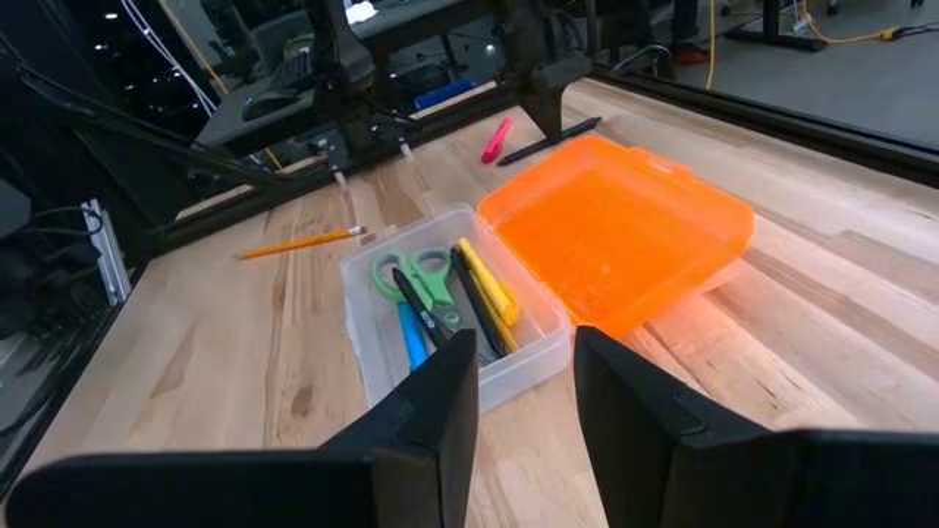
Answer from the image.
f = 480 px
**Question:** Quick question: the green-handled scissors at 429,279 or the yellow pen at 503,302, which is closer to the gripper's fingertips? Return JSON.
**Answer:** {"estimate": "yellow pen"}

**Question:** The camera is staying still. Which way should the lid at 621,229 move so it's centred from side to side in the photo? Return JSON.
**Answer:** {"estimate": "left"}

